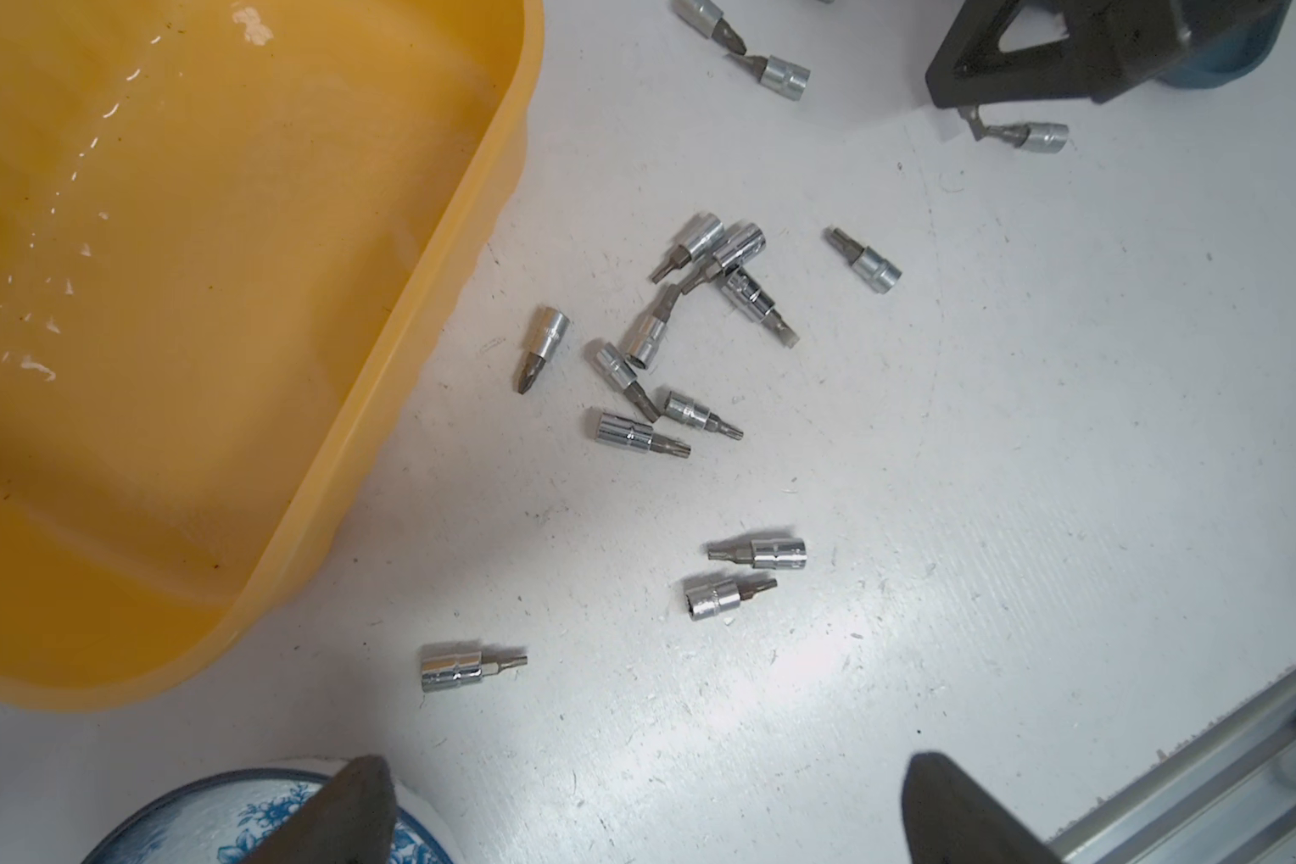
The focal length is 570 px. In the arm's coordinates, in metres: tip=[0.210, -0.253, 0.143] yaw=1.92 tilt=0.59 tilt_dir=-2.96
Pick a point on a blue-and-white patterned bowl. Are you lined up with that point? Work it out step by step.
Blue-and-white patterned bowl: at (180, 852)
Spot straight below the gripper: (559, 604)
Offset right in the picture ~ -0.116 m
Offset up in the picture ~ -0.060 m
Picture right, in the arm's axes = (cos(yaw), sin(yaw)) = (cos(1.92), sin(1.92)) = (-0.342, 0.940)
Picture up, in the arm's axes = (-sin(yaw), cos(yaw)) = (-0.940, -0.342)
Move = offset right * picture right + offset up * picture up = -0.116 * (-0.342, 0.940) + (-0.060) * (-0.940, -0.342) = (0.096, -0.089) m
Target = tip + move = (0.210, -0.253) + (0.096, -0.089) = (0.306, -0.342) m
Distance to move = sqrt(0.096**2 + (-0.089)**2) = 0.131 m
Lined up (within 0.02 m)? 0.131 >= 0.02, so no
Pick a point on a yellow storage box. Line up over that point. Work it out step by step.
Yellow storage box: at (108, 298)
Spot straight below the gripper: (559, 604)
Offset right in the picture ~ -0.168 m
Offset up in the picture ~ 0.108 m
Picture right, in the arm's axes = (cos(yaw), sin(yaw)) = (cos(1.92), sin(1.92)) = (-0.342, 0.940)
Picture up, in the arm's axes = (-sin(yaw), cos(yaw)) = (-0.940, -0.342)
Move = offset right * picture right + offset up * picture up = -0.168 * (-0.342, 0.940) + 0.108 * (-0.940, -0.342) = (-0.044, -0.195) m
Target = tip + move = (0.210, -0.253) + (-0.044, -0.195) = (0.166, -0.448) m
Distance to move = sqrt((-0.044)**2 + (-0.195)**2) = 0.200 m
Lined up before moving (within 0.02 m)? 0.200 >= 0.02, so no
